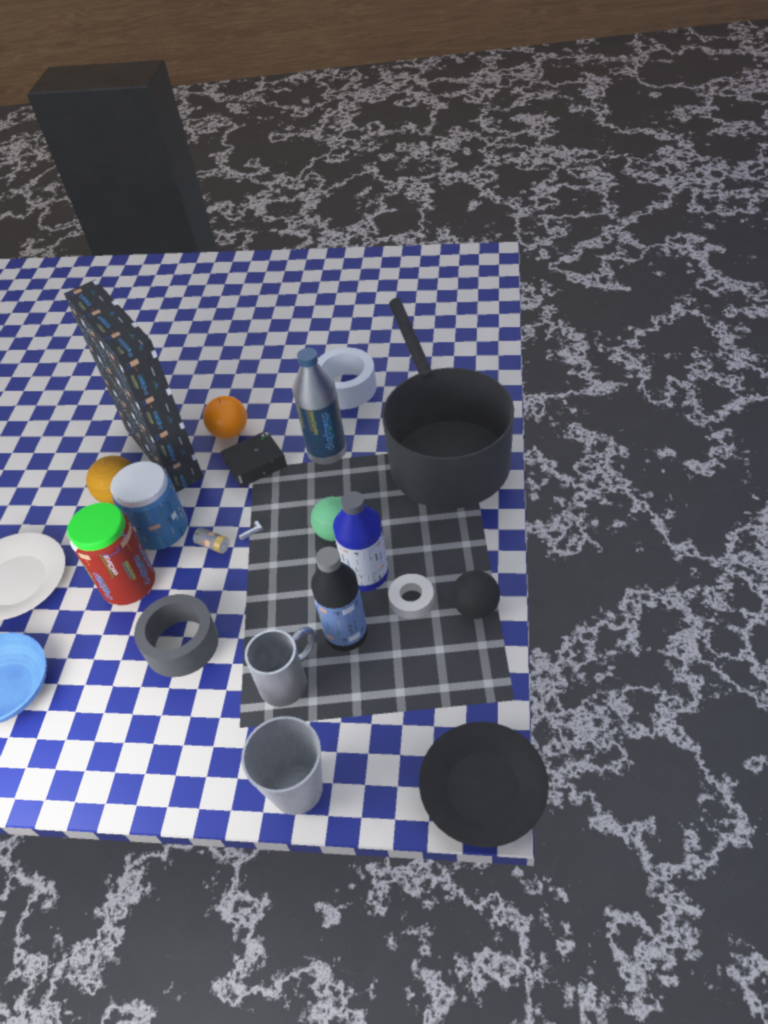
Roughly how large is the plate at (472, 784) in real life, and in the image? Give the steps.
Actual size ≈ 15.2 cm
Edge pixels: (419, 784), (548, 784)
Apparent size = 548 − 419 = 129 px
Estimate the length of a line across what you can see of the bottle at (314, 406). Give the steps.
Actual size ≈ 6.3 cm
Edge pixels: (297, 410), (337, 401)
Apparent size = √((337 − 297)² + (410 − 401)²) = 41 px
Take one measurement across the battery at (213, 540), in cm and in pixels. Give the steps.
Actual size ≈ 5.7 cm
Edge pixels: (194, 533), (227, 546)
Apparent size = √((227 − 194)² + (546 − 533)²) = 35 px
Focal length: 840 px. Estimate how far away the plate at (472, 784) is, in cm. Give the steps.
Distance = focal length × actual size / apparent size = 840 × 15.2 / 129 = 99.0 cm
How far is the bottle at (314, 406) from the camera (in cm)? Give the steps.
Distance = focal length × actual size / apparent size = 840 × 6.3 / 41 = 129.1 cm
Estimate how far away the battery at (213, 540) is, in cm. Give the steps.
Distance = focal length × actual size / apparent size = 840 × 5.7 / 35 = 136.8 cm
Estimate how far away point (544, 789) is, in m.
0.985
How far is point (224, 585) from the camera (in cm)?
124.5
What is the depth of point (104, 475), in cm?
131.7
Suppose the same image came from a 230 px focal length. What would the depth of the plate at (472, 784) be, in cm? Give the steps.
Distance = focal length × actual size / apparent size = 230 × 15.2 / 129 = 27.1 cm
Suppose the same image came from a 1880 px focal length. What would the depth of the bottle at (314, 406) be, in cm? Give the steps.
Distance = focal length × actual size / apparent size = 1880 × 6.3 / 41 = 288.9 cm
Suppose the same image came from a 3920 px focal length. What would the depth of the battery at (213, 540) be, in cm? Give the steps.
Distance = focal length × actual size / apparent size = 3920 × 5.7 / 35 = 638.4 cm
